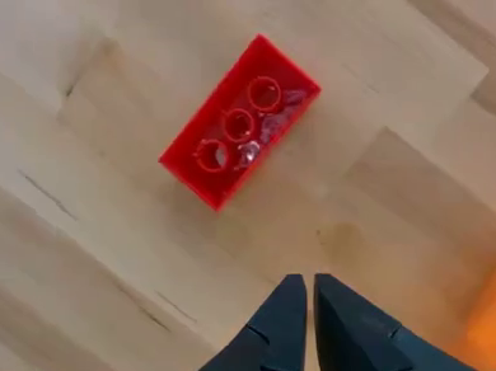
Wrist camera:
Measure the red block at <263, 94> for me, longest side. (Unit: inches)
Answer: approx. 2.6 inches
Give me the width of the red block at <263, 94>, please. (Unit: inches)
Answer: approx. 1.2 inches
